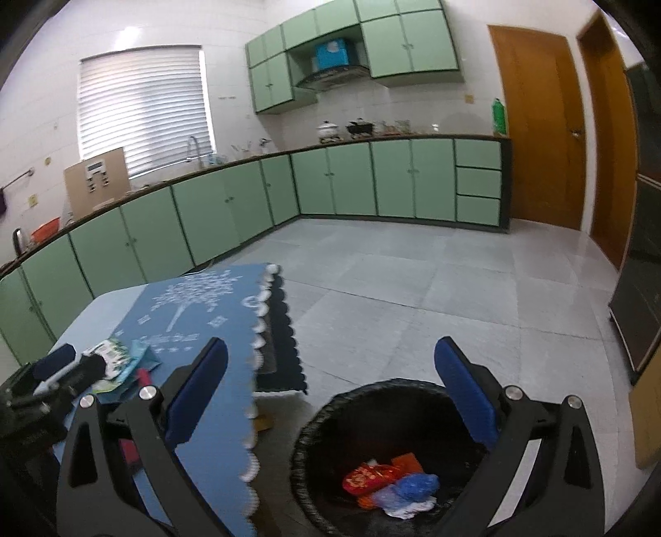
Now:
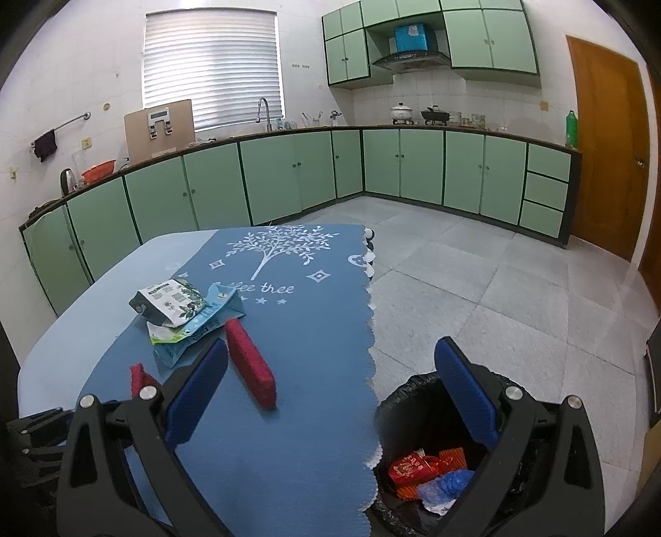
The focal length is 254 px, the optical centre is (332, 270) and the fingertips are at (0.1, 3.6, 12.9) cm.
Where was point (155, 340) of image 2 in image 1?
[97, 391]
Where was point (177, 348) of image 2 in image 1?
[113, 395]
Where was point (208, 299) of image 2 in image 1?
[133, 353]
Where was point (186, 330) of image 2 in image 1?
[118, 380]
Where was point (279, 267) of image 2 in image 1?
[190, 316]
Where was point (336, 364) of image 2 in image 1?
[220, 399]
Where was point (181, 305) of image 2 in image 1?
[113, 360]
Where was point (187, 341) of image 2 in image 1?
[120, 389]
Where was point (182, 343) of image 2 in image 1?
[116, 390]
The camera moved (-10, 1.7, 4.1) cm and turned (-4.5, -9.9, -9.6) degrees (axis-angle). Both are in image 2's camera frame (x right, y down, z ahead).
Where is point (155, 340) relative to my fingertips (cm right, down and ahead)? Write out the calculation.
Same point in image 1: (97, 391)
Lens distortion: too large to triangulate
Depth ≈ 19.7 cm
Right of the camera ≈ -17.2 cm
Down from the camera ≈ 6.9 cm
Offset = (right, down, depth) - fingertips = (-17.2, 6.9, 19.7) - (0.1, 3.6, 12.9) = (-17.3, 3.3, 6.8) cm
Between the fingers? no
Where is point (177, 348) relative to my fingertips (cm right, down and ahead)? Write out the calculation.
Same point in image 1: (113, 395)
Lens distortion: too large to triangulate
Depth ≈ 21.5 cm
Right of the camera ≈ -15.8 cm
Down from the camera ≈ 7.9 cm
Offset = (right, down, depth) - fingertips = (-15.8, 7.9, 21.5) - (0.1, 3.6, 12.9) = (-15.9, 4.3, 8.6) cm
Between the fingers? no
